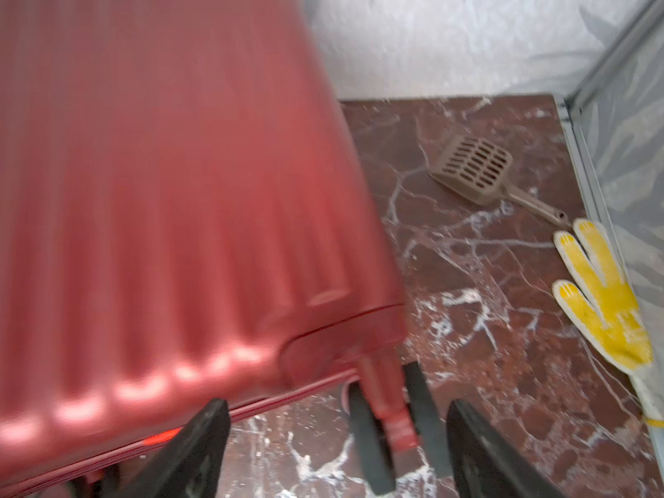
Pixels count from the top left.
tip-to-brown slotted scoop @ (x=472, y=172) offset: right by 7.8 in / up by 0.1 in / forward by 14.0 in
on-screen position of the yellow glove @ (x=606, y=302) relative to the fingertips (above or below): above
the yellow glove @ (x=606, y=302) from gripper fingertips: 16.9 in
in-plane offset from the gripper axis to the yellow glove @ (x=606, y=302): right by 13.4 in / down by 4.9 in
